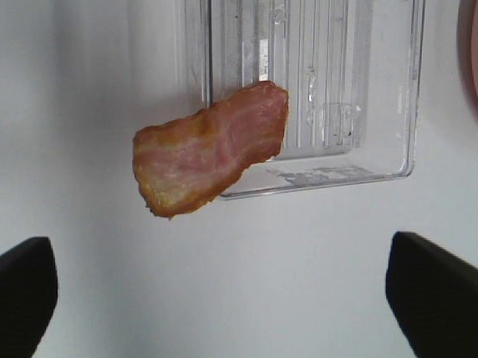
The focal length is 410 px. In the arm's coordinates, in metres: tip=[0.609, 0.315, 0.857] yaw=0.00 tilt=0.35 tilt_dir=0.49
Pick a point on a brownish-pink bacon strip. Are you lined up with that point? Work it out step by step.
Brownish-pink bacon strip: pixel (210, 148)
Going straight down, the gripper lands at: (174, 199)
Gap right in the image ≈ 0.019 m
Gap up in the image ≈ 0.019 m
Image right, in the arm's axes = (cos(yaw), sin(yaw)) = (cos(0.00), sin(0.00)) = (1.000, 0.000)
Image up, in the arm's axes = (-sin(yaw), cos(yaw)) = (0.000, 1.000)
Move = gap right × image right + gap up × image up = 0.019 × (1.000, 0.000) + 0.019 × (0.000, 1.000) = (0.019, 0.019) m
New position = tip + move = (0.609, 0.315) + (0.019, 0.019) = (0.628, 0.334) m
Distance to move = √(0.019² + 0.019²) = 0.027 m
Lined up (within 0.02 m)? 0.027 ≥ 0.02, so no
